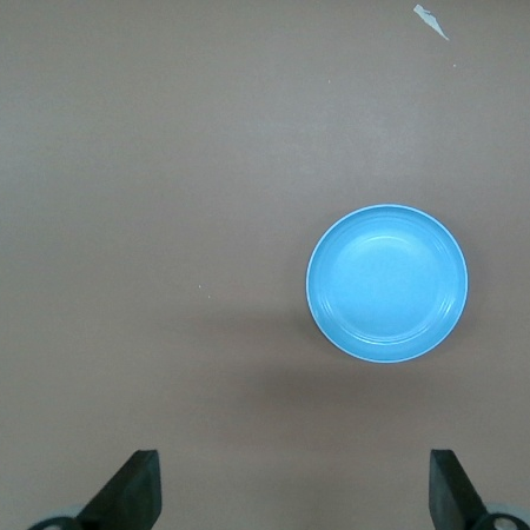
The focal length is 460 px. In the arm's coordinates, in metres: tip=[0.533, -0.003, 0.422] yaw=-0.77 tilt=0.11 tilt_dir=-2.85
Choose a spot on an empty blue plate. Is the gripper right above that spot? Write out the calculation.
Empty blue plate: at (386, 284)
Spot straight below the gripper: (335, 274)
Offset right in the image ≈ 0.065 m
Offset up in the image ≈ -0.014 m
Image right, in the arm's axes = (cos(yaw), sin(yaw)) = (cos(-0.77), sin(-0.77)) = (0.718, -0.696)
Image up, in the arm's axes = (-sin(yaw), cos(yaw)) = (0.696, 0.718)
Move = offset right × image right + offset up × image up = 0.065 × (0.718, -0.696) + (-0.014) × (0.696, 0.718) = (0.037, -0.055) m
Goal = tip + move = (0.533, -0.003) + (0.037, -0.055) = (0.570, -0.058) m
Distance to move = √(0.037² + (-0.055)²) = 0.066 m
Lined up (within 0.02 m)? 0.066 ≥ 0.02, so no
